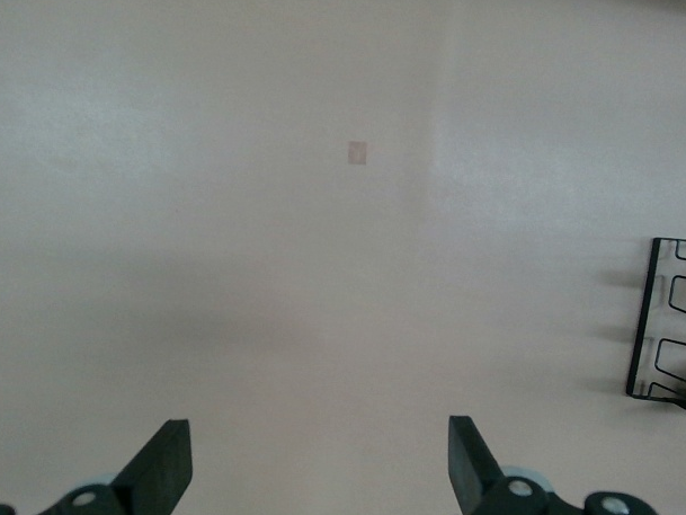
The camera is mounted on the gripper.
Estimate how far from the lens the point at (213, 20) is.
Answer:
55.8 centimeters.
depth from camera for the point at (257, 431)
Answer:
61.3 centimeters.
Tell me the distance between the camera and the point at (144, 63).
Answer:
56.4 centimeters.
